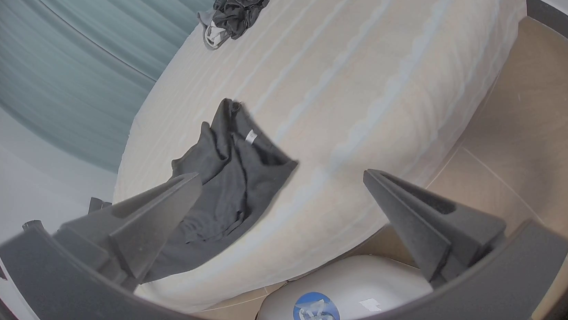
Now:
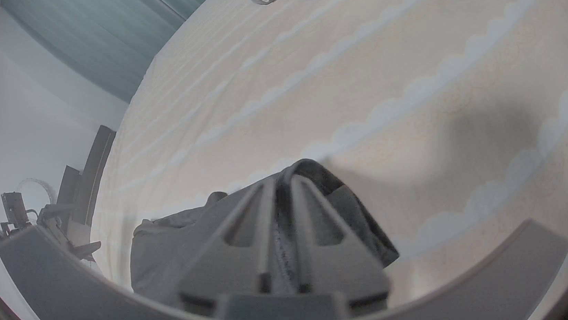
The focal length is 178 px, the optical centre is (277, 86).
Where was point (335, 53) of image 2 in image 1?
[244, 57]
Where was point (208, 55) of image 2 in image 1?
[187, 87]
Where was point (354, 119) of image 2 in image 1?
[249, 73]
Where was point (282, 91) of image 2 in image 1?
[227, 79]
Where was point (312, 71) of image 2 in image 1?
[236, 67]
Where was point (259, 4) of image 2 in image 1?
[212, 50]
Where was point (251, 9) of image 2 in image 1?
[209, 54]
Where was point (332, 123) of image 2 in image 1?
[243, 78]
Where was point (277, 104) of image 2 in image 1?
[225, 84]
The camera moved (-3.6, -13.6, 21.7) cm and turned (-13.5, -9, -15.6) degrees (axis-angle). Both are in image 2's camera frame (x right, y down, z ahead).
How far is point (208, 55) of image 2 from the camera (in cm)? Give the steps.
In image 1: (187, 87)
Lens distortion: too large to triangulate
Depth ≈ 37.8 cm
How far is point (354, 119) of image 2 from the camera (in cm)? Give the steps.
In image 1: (249, 73)
Lens distortion: small
Without the rotation = (249, 73) rotated by (13.5, 9, 15.6) degrees = (287, 26)
Parallax in y = 26 - 119 = -93 px
Pixels from centre = 26 - 86 = -60 px
Depth = (focal length · move down - pixels from centre · move ahead) / parallax = (178 · (-13.6) - (-60) · 21.7) / (-93) = (-2420.8 - (-1302)) / (-93) = -1118.8 / (-93) = 12.0 cm
